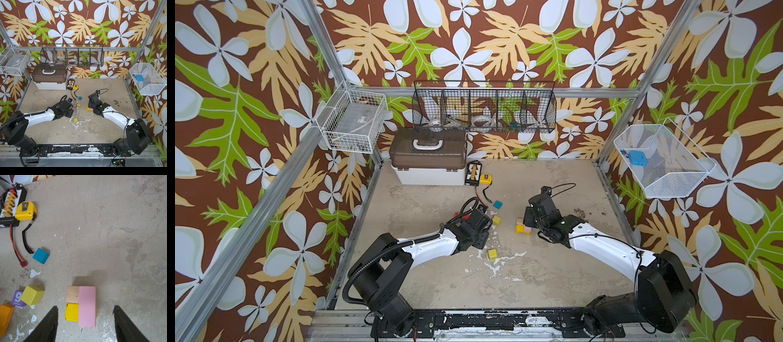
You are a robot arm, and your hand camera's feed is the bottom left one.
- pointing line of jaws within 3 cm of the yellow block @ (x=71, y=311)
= no
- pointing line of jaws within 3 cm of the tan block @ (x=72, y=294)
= no
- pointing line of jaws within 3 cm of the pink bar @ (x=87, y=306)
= no
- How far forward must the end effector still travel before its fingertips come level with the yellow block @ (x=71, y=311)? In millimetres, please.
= 54
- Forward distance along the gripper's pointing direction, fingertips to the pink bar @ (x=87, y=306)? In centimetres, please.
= 4.8
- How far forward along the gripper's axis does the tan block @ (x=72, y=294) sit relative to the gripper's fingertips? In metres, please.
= 0.073
